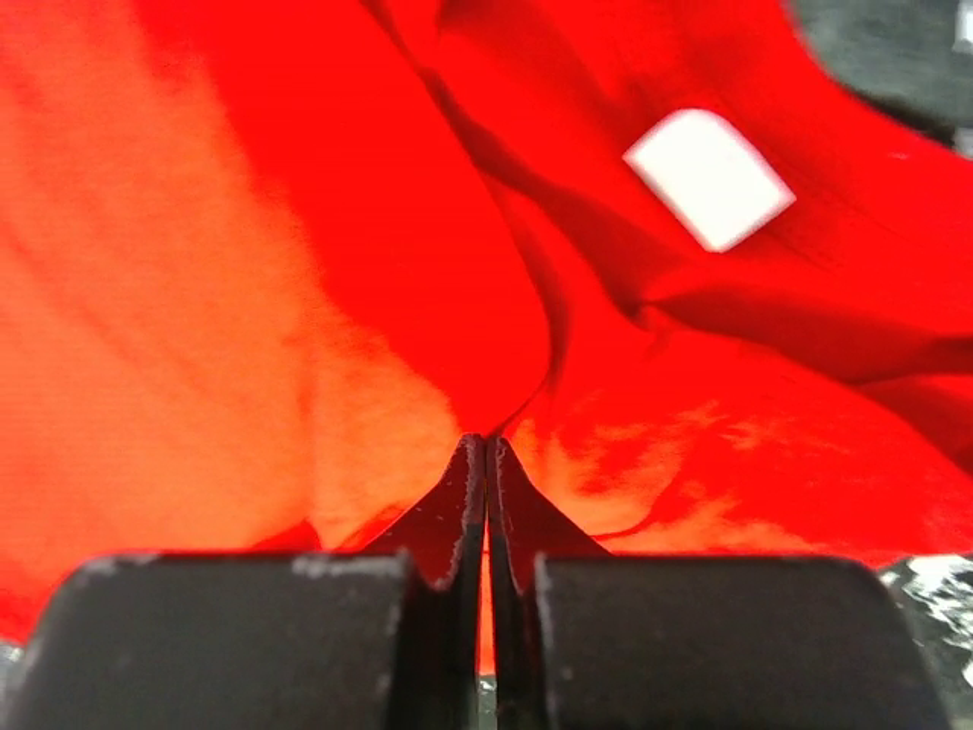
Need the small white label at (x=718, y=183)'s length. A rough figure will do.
27 millimetres
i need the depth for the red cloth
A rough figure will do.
149 millimetres
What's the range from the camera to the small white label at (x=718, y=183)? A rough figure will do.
110 millimetres
